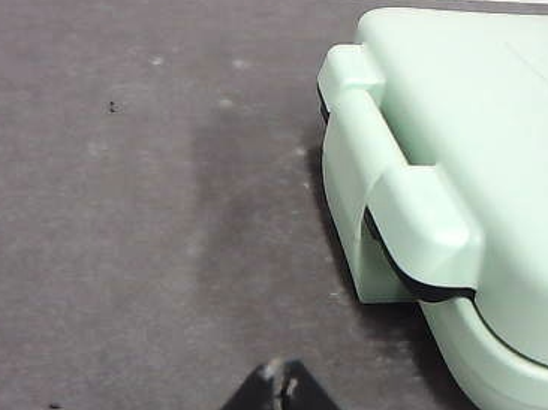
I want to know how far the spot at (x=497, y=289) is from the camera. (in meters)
0.215 m.
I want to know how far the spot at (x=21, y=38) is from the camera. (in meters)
0.526 m.
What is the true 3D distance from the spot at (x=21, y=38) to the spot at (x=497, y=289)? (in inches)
17.1 in.
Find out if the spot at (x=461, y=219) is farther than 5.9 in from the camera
Yes.
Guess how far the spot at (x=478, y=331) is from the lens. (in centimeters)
22.4 cm.
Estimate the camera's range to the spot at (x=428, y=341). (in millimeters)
294 mm.
